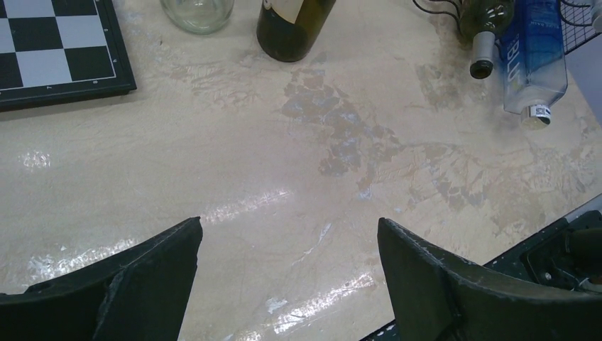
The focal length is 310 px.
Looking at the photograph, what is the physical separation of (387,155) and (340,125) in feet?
0.24

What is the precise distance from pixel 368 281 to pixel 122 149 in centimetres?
29.1

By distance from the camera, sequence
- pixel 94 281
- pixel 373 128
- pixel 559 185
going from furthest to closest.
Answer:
pixel 559 185, pixel 373 128, pixel 94 281

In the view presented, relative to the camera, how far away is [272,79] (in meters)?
0.37

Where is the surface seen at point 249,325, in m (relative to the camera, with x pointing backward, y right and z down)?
(-0.288, -0.053, 0.145)

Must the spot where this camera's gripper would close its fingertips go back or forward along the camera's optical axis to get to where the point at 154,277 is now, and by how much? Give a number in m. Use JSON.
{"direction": "back", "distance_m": 0.050}

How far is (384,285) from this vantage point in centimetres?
34.4

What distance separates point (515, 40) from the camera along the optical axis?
49.2cm

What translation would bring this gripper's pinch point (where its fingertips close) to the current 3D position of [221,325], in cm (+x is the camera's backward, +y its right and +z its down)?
(-13.2, -7.0, 11.6)

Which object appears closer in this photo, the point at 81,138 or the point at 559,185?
the point at 81,138

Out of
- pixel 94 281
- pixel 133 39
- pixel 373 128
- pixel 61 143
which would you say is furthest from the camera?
pixel 373 128

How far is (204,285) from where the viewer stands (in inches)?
11.23

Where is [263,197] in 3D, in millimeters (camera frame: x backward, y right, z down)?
(-328, -46, 26)

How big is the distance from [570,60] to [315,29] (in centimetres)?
59.7

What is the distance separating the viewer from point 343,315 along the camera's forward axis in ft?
1.05

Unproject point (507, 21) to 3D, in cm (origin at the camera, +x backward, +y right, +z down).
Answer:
(-45.6, 30.6, -22.9)

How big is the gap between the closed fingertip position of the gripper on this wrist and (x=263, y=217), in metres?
0.18

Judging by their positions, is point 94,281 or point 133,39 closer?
point 94,281

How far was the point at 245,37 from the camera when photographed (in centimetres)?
37.7

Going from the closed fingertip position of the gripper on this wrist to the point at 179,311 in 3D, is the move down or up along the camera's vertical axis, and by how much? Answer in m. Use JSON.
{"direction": "down", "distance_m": 0.030}

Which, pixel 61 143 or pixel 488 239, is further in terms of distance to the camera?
pixel 488 239

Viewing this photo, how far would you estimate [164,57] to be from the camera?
0.34m

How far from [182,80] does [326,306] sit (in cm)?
28.8

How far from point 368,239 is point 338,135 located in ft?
0.43

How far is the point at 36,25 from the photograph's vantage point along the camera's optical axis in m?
0.28

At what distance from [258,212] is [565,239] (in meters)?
0.44

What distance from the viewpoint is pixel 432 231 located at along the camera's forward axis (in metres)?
0.39
